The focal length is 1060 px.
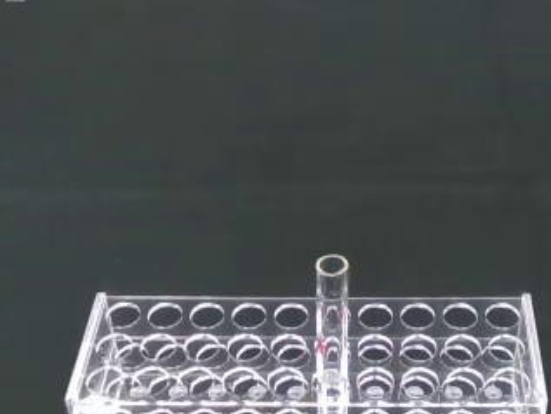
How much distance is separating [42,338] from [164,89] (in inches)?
11.56

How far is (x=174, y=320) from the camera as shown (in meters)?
0.63

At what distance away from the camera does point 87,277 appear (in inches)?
28.99

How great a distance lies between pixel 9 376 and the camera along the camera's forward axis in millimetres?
670

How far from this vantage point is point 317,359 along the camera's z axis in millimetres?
596

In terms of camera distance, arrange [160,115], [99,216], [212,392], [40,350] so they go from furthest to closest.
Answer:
1. [160,115]
2. [99,216]
3. [40,350]
4. [212,392]

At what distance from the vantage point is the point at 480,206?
2.543 feet

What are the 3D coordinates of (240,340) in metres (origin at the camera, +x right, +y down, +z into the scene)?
(-0.020, 0.077, 0.615)

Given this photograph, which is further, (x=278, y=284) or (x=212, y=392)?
(x=278, y=284)

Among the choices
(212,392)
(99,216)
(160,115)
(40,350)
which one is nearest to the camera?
(212,392)

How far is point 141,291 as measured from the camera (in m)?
0.72

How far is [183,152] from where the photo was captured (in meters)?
0.84

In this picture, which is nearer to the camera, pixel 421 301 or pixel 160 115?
pixel 421 301

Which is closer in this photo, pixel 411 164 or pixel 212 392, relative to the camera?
pixel 212 392

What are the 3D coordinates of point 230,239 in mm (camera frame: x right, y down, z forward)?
(-32, 23, 759)

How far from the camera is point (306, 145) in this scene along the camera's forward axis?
0.84 m

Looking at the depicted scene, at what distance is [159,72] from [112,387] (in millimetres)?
401

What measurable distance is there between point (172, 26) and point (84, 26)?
8.2 cm

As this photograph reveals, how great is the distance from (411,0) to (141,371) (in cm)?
54.5

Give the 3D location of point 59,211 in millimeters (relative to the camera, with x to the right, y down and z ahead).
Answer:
(-157, 3, 793)

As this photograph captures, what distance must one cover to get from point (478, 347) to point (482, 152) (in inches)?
9.79

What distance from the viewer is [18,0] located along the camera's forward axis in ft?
3.43

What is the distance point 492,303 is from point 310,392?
11.6 centimetres
